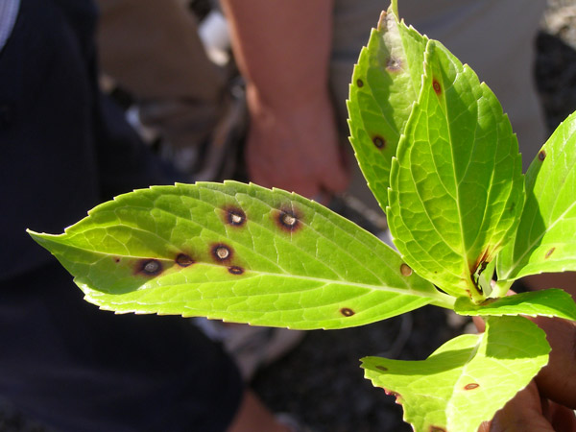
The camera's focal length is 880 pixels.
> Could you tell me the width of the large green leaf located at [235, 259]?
around 4.1 centimetres
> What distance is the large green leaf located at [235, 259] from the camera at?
around 26.2 centimetres
